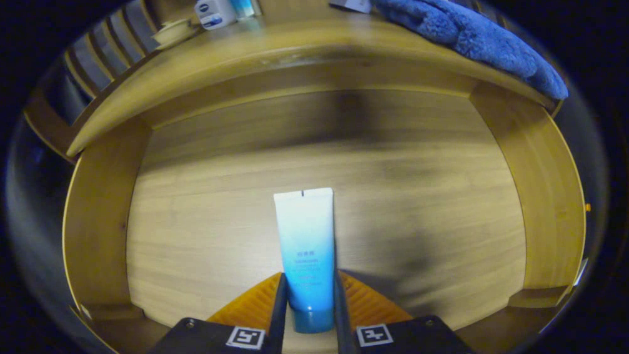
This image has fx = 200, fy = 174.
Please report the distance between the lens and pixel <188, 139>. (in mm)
243 mm.
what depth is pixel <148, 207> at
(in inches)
7.7 in.
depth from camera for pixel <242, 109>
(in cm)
25.7 cm.
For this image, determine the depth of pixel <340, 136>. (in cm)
22.1 cm.
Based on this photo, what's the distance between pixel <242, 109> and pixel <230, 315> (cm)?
26.8 cm.
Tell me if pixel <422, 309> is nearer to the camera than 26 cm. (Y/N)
Y.
